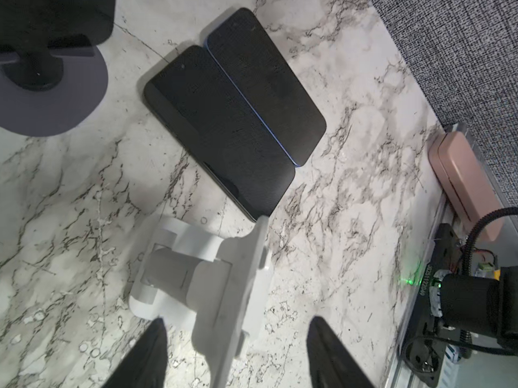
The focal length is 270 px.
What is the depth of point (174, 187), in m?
0.213
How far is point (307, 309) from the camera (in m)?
0.264
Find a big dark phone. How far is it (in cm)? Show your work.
Location: (193, 98)
Endpoints: (167, 66), (279, 199)
Span in pixels = √((279 - 167)² + (199 - 66)²) = 174 px
Real span ≈ 14.3 cm
Depth = focal length · real span / span in pixels = 270 · 14.3 / 174 = 22.2 cm
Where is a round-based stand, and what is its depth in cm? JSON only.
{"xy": [41, 109], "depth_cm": 17.7}
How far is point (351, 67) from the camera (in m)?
0.353
